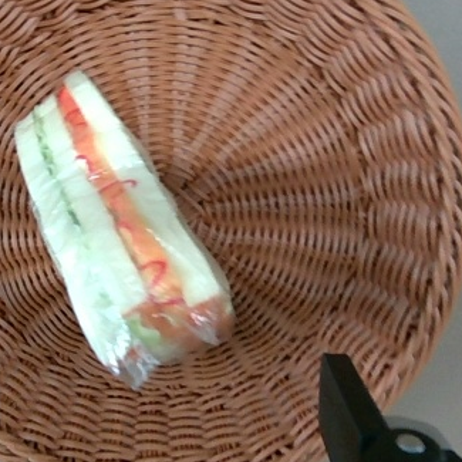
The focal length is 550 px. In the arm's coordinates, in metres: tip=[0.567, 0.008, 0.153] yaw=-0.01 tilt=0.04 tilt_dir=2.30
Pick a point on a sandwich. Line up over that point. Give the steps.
Sandwich: pixel (118, 228)
Spot straight below the gripper: (168, 329)
Offset right in the image ≈ -0.020 m
Offset up in the image ≈ 0.030 m
Image right, in the arm's axes = (cos(yaw), sin(yaw)) = (cos(-0.01), sin(-0.01)) = (1.000, -0.010)
Image up, in the arm's axes = (-sin(yaw), cos(yaw)) = (0.010, 1.000)
Move = offset right * image right + offset up * image up = -0.020 * (1.000, -0.010) + 0.030 * (0.010, 1.000) = (-0.020, 0.030) m
New position = tip + move = (0.567, 0.008) + (-0.020, 0.030) = (0.547, 0.038) m
Distance to move = sqrt((-0.020)^2 + 0.030^2) = 0.036 m
Lined up before the move (within 0.02 m)? 0.036 >= 0.02, so no
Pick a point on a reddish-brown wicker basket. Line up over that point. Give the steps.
Reddish-brown wicker basket: pixel (341, 135)
Spot straight below the gripper: (168, 329)
Offset right in the image ≈ 0.081 m
Offset up in the image ≈ 0.060 m
Image right, in the arm's axes = (cos(yaw), sin(yaw)) = (cos(-0.01), sin(-0.01)) = (1.000, -0.010)
Image up, in the arm's axes = (-sin(yaw), cos(yaw)) = (0.010, 1.000)
Move = offset right * image right + offset up * image up = 0.081 * (1.000, -0.010) + 0.060 * (0.010, 1.000) = (0.082, 0.059) m
New position = tip + move = (0.567, 0.008) + (0.082, 0.059) = (0.649, 0.067) m
Distance to move = sqrt(0.082^2 + 0.059^2) = 0.101 m
Lined up before the move (within 0.02 m)? 0.101 >= 0.02, so no
